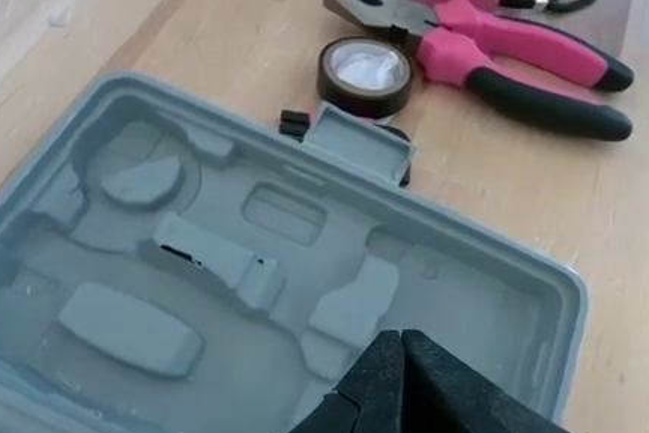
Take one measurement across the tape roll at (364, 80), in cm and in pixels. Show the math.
Real size ≈ 4.4 cm
Edge pixels: (318, 68), (411, 86)
Apparent size = √((411 − 318)² + (86 − 68)²) = 95 px
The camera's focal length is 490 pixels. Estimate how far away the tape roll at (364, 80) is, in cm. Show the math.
Depth = focal length × real size / apparent size = 490 × 4.4 / 95 = 22.7 cm
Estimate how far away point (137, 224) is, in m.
0.19
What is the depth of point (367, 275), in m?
0.19
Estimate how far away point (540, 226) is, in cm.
22.0
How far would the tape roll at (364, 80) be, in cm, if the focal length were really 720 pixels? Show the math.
Depth = focal length × real size / apparent size = 720 × 4.4 / 95 = 33.3 cm
